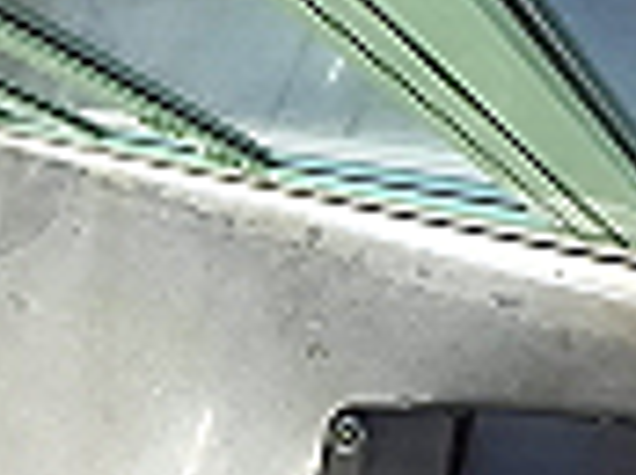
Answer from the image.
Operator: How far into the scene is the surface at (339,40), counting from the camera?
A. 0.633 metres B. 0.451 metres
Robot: A. 0.633 metres
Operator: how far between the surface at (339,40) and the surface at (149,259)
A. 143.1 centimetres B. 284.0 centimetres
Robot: A. 143.1 centimetres
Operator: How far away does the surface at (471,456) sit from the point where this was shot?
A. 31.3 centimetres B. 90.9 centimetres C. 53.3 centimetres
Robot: B. 90.9 centimetres
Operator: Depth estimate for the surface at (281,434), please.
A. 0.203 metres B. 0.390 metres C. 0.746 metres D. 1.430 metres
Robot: D. 1.430 metres
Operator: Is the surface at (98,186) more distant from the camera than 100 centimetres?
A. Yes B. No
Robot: A. Yes
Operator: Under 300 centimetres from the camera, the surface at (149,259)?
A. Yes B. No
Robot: A. Yes
